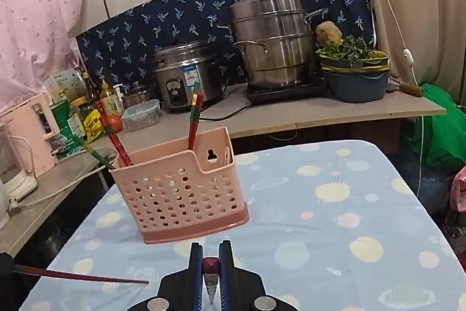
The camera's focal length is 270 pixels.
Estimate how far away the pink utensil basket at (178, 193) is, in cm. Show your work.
Real span ≈ 17.8 cm
Opposite edges: (127, 205), (236, 173)
Apparent span = sqrt((236 - 127)^2 + (205 - 173)^2) = 114 px
Distance = focal length * real span / apparent span = 270 * 17.8 / 114 = 42.2 cm
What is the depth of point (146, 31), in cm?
112.8
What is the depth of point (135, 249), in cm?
44.7
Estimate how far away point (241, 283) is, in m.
0.088
